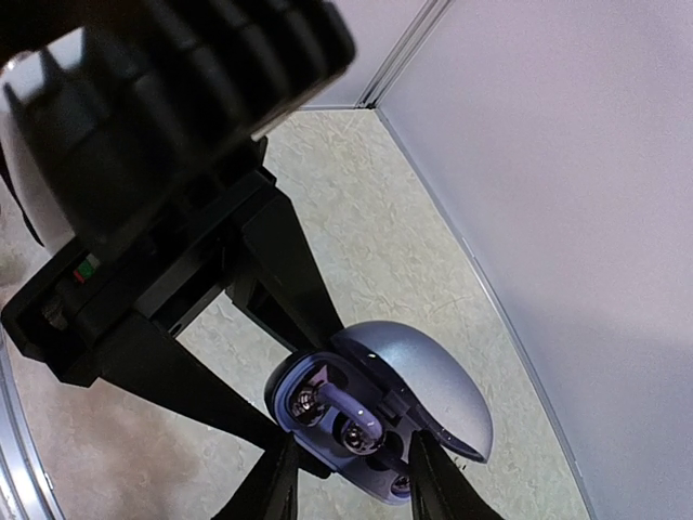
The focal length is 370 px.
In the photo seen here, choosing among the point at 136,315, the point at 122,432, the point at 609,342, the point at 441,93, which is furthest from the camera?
the point at 441,93

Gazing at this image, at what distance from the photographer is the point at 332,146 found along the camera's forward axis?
633 millimetres

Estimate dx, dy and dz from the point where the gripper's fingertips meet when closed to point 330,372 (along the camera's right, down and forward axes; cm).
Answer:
(-0.6, -2.2, 0.4)

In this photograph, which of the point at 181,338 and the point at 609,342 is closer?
the point at 181,338

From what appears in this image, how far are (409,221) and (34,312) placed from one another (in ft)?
1.947

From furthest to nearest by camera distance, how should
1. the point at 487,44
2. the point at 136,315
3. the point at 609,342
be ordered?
1. the point at 487,44
2. the point at 609,342
3. the point at 136,315

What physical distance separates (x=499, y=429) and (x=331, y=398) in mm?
548

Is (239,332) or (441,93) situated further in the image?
(441,93)

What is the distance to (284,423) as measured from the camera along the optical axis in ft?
0.295

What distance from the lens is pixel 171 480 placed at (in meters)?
0.304

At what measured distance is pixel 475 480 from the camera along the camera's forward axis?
1.495 ft

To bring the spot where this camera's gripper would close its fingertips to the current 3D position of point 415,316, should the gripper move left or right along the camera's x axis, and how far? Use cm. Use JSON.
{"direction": "right", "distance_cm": 9.9}

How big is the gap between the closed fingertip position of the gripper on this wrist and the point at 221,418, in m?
0.037

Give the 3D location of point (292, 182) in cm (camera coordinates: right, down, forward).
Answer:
(-8.4, -11.6, 55.4)

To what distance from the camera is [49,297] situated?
77 mm

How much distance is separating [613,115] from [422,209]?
1.221 feet

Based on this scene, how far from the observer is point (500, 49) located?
523 millimetres

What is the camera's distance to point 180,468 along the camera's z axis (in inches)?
12.34

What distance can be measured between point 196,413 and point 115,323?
0.103 feet

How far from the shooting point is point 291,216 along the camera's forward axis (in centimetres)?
11.0

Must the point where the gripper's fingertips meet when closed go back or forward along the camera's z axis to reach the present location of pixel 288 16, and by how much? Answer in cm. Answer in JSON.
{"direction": "back", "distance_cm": 6.3}

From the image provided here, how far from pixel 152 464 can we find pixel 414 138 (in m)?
0.714

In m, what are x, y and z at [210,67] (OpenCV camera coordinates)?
(-0.014, -0.019, 0.031)

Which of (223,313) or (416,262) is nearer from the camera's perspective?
(223,313)

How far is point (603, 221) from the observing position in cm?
47.3

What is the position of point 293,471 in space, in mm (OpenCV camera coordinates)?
(-14, 56, 86)

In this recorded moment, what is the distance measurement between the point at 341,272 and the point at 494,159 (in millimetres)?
341
